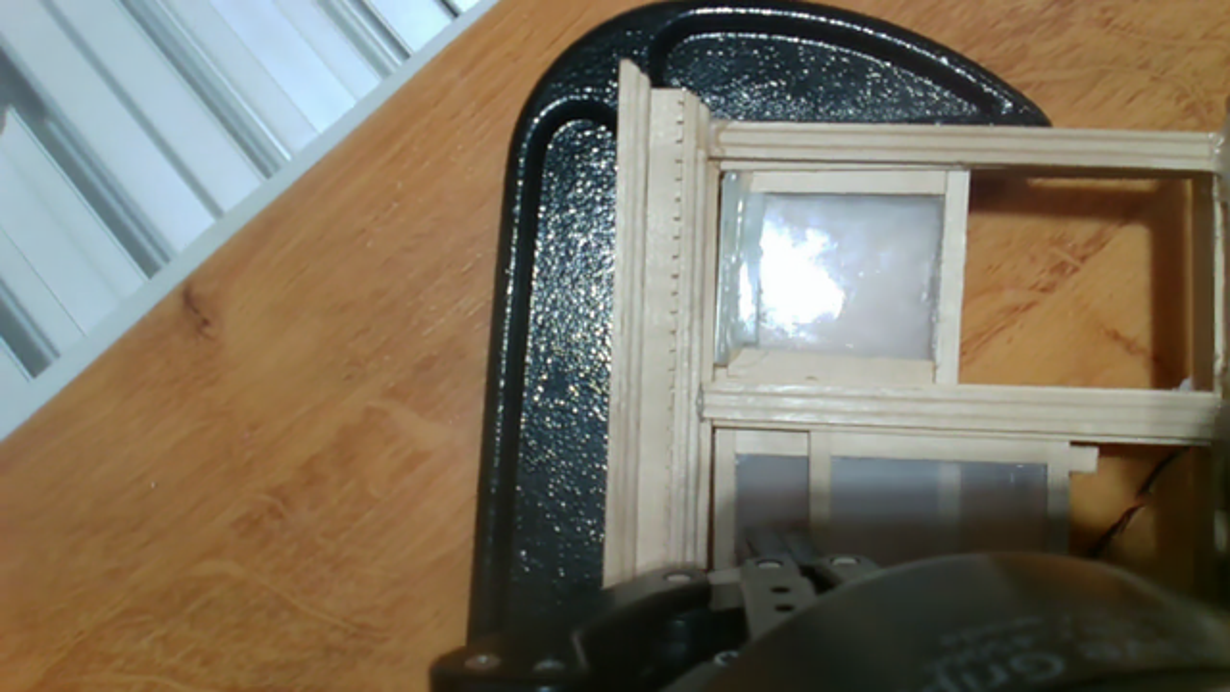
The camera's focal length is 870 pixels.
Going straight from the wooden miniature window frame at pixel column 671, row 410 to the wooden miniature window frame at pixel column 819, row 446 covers 3.7 cm.
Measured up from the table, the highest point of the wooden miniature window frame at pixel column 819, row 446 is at 3.0 cm.
